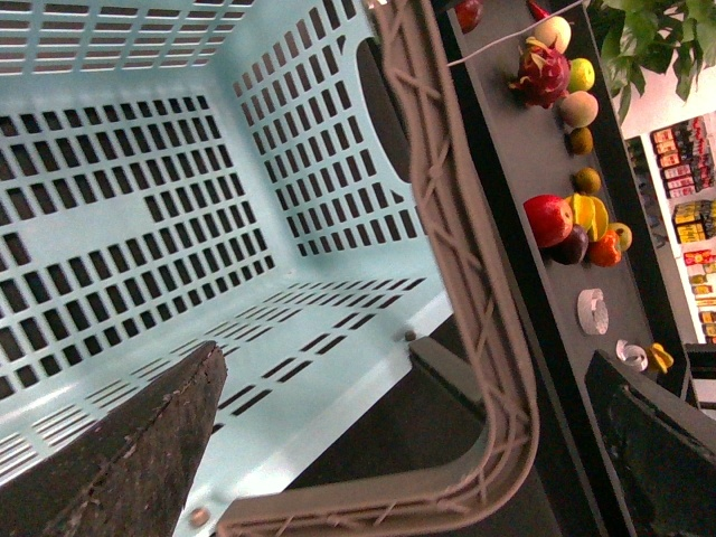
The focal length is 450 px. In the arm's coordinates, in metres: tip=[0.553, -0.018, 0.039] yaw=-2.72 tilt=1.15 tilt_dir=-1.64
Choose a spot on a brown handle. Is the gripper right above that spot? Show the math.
Brown handle: at (470, 335)
Going straight down, the gripper lands at: (42, 417)
Offset right in the image ≈ 0.018 m
Offset up in the image ≈ 0.007 m
Image right, in the arm's axes = (cos(yaw), sin(yaw)) = (cos(-2.72), sin(-2.72)) = (-0.912, -0.409)
Image up, in the arm's axes = (-sin(yaw), cos(yaw)) = (0.409, -0.912)
Move = offset right × image right + offset up × image up = 0.018 × (-0.912, -0.409) + 0.007 × (0.409, -0.912) = (-0.014, -0.014) m
Target = tip + move = (0.553, -0.018) + (-0.014, -0.014) = (0.539, -0.032) m
Distance to move = √((-0.014)² + (-0.014)²) = 0.01980 m
Lined up (within 0.02 m)? 0.01980 < 0.02, so yes
